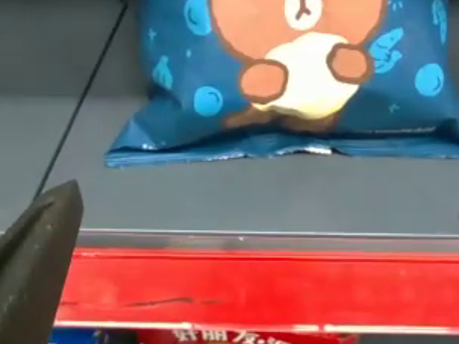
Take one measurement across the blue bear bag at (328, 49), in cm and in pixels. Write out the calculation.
Actual span: about 16.3 cm
Opposite edges: (140, 54), (446, 47)
Apparent span = sqrt((446 - 140)^2 + (54 - 47)^2) = 306 px
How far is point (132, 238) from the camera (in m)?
0.238
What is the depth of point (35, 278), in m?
0.094
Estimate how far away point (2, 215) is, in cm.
25.3
